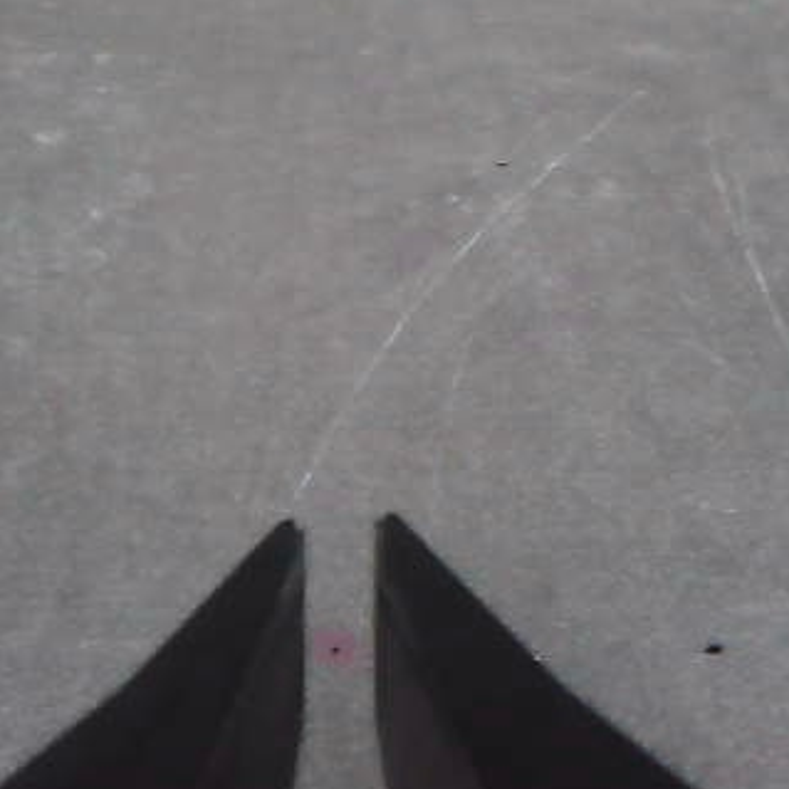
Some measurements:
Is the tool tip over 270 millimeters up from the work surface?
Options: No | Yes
No
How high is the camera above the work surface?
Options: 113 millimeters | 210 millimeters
210 millimeters
